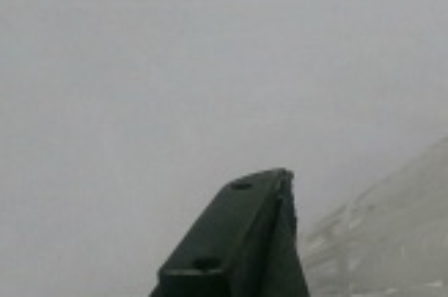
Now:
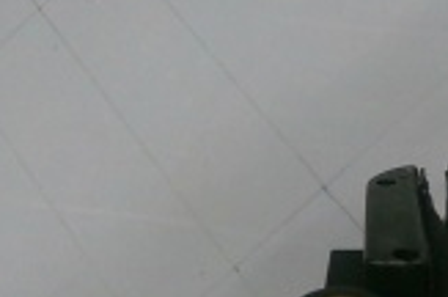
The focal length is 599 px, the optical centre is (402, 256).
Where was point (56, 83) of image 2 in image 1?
out of view
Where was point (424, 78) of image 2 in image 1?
out of view
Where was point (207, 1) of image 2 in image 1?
out of view
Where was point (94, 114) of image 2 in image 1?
out of view
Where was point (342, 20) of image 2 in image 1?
out of view
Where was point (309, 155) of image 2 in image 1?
out of view
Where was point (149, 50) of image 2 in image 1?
out of view
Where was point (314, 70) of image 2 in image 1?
out of view
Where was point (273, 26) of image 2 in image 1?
out of view
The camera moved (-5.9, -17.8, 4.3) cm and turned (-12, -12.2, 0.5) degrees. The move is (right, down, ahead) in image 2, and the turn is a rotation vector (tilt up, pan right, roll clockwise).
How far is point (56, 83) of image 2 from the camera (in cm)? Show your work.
In image 1: out of view, so can't triangulate
Depth by eye ≈ 17.0 cm
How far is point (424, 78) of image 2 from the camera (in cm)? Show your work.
In image 1: out of view, so can't triangulate
Depth by eye ≈ 15.0 cm
